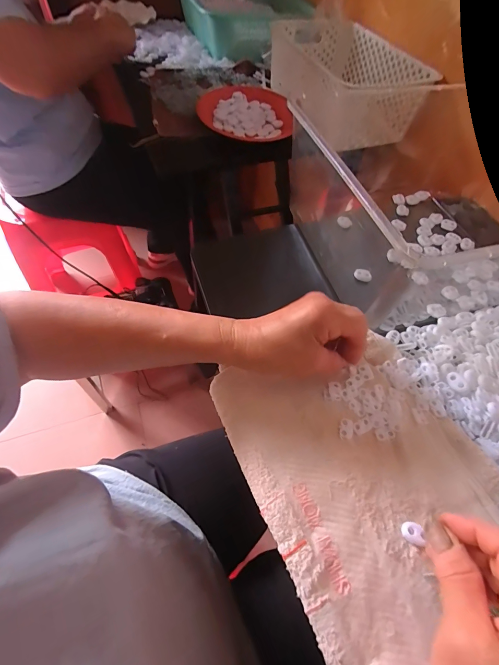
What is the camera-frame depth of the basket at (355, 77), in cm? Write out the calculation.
Edges: (271, 78), (440, 78)
Real size parallel to the image plane ≈ 35.4 cm
Apparent size = 440 − 271 = 169 px
Focal length ≈ 320 px
Distance from the camera = focal length × real size / apparent size = 320 × 35.4 / 169 = 67.0 cm
